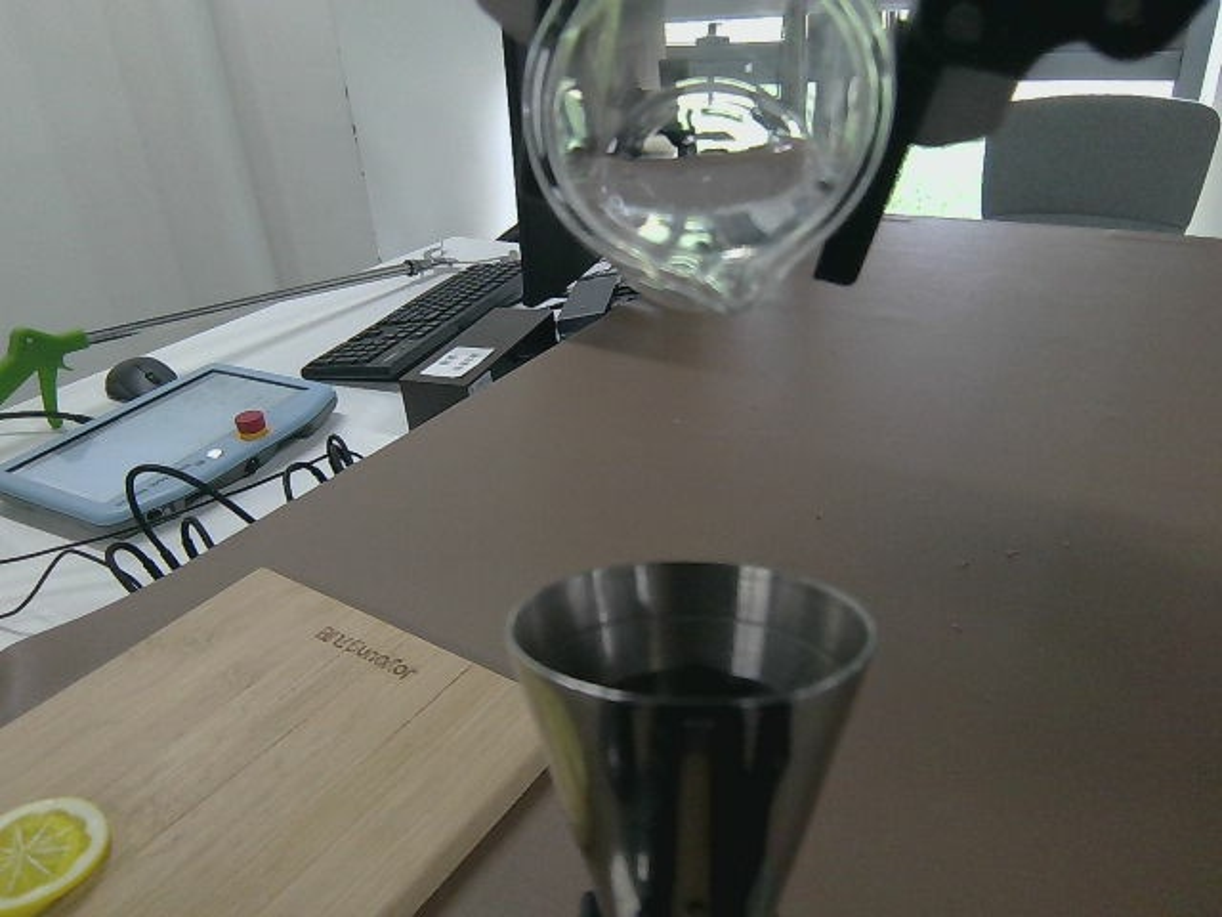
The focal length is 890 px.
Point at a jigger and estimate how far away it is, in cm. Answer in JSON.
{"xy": [688, 736], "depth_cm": 10.2}
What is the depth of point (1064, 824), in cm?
36.4
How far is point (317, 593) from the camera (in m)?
0.513
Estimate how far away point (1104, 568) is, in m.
0.511
